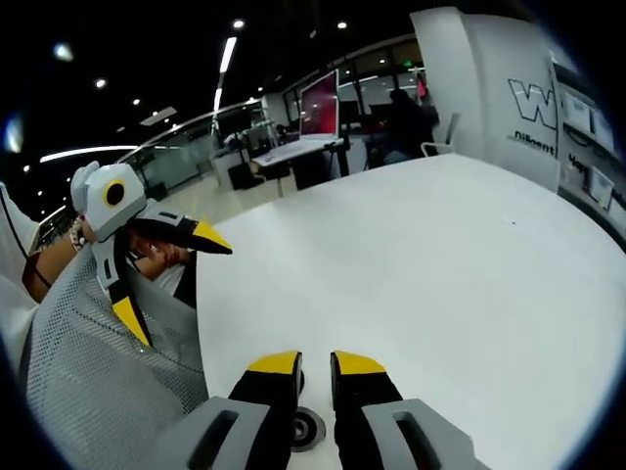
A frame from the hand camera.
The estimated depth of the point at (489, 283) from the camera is 0.202 meters.
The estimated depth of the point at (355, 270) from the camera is 0.278 meters.
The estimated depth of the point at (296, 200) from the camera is 0.528 meters.
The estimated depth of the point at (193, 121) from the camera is 3.408 meters.
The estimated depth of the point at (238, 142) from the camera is 2.879 meters.
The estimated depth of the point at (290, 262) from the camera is 0.316 meters.
